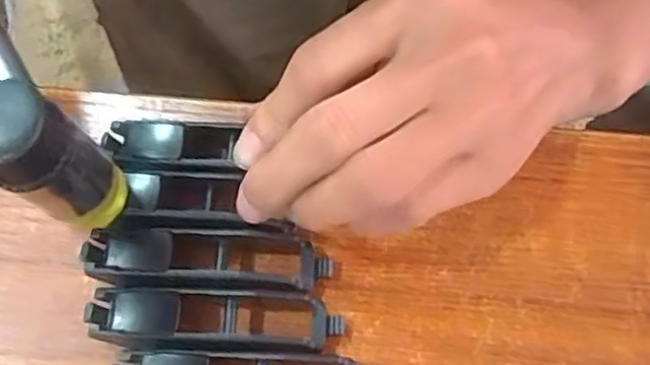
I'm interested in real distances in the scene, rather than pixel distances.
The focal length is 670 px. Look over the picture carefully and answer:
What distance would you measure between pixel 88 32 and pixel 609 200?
246 mm

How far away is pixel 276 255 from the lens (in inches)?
8.74

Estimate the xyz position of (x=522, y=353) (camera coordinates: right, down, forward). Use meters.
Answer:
(0.061, 0.053, 0.209)

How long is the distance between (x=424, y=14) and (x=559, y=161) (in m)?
0.086

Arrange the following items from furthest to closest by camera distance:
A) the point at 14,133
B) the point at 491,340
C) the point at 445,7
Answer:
the point at 491,340, the point at 445,7, the point at 14,133

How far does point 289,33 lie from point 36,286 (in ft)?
0.692

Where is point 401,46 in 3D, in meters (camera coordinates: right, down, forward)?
(0.021, -0.037, 0.181)

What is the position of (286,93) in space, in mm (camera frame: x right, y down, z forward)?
(-11, -26, 194)

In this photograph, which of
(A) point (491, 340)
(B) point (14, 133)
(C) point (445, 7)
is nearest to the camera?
(B) point (14, 133)

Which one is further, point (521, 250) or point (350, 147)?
point (521, 250)

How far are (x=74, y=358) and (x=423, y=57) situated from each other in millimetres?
141

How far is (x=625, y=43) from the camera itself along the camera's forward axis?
228mm

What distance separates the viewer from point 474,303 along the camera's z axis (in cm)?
21.6

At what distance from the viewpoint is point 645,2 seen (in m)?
0.230

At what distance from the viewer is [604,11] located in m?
0.227

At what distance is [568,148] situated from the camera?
23.6cm

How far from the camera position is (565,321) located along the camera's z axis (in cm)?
21.2

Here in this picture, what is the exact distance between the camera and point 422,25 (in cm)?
18.0

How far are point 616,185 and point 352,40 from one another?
0.359 ft

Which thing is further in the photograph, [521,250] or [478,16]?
[521,250]

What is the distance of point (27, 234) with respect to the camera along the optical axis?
0.225 m

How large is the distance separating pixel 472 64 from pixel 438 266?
0.237 feet

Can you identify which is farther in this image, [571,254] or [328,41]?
[571,254]
